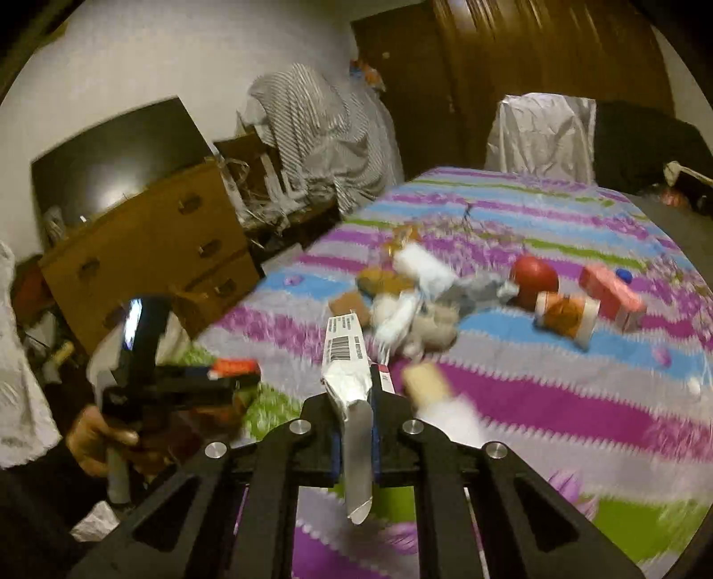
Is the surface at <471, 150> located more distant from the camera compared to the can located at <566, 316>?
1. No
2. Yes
2
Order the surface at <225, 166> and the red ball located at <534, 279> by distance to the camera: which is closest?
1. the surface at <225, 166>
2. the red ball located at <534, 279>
2
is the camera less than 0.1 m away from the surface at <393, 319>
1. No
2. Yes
1
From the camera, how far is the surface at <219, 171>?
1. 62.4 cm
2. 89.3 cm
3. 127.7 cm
2
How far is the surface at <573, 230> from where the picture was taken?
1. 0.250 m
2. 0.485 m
2
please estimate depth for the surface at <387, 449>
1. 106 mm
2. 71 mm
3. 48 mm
2
